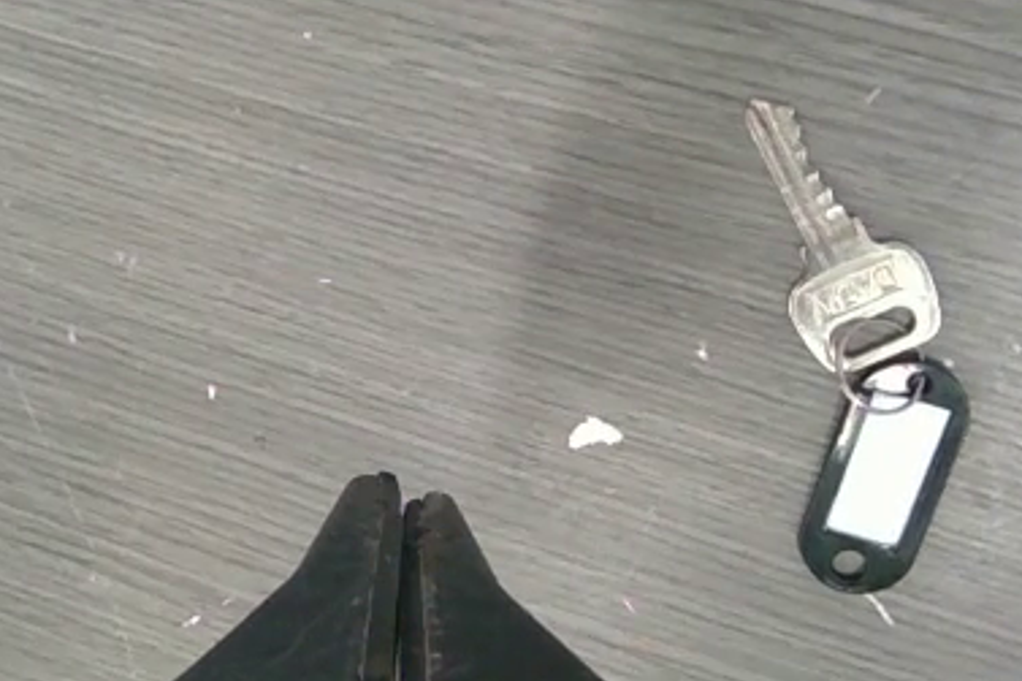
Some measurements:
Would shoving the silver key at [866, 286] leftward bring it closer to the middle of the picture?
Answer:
yes
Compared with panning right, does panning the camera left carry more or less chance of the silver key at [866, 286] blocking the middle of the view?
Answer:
less
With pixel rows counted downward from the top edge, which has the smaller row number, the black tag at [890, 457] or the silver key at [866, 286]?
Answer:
the silver key
